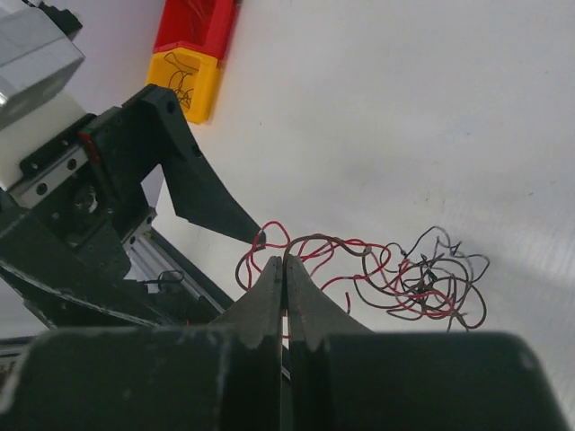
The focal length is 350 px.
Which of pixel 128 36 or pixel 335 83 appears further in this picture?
pixel 128 36

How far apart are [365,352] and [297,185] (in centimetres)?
44.6

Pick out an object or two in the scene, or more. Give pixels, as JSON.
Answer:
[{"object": "cables", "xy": [395, 275]}]

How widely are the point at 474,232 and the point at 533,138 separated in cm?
8.9

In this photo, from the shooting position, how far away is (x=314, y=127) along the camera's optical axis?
0.466 meters

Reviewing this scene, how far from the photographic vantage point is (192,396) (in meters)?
0.030

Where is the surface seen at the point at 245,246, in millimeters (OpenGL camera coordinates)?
(-66, -40, -539)

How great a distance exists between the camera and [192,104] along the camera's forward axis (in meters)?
0.636

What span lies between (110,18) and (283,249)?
0.597 metres

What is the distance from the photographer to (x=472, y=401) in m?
0.029

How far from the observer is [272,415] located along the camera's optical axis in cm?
6.7

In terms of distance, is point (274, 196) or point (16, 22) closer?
point (16, 22)

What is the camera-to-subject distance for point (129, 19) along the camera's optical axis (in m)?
0.708

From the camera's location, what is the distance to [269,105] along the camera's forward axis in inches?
21.32

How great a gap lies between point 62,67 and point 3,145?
0.049 meters

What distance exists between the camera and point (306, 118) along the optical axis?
1.570 feet

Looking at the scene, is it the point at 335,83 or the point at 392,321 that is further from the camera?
the point at 335,83

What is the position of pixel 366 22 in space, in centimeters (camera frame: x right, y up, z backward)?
(9.6, 24.3, -42.9)
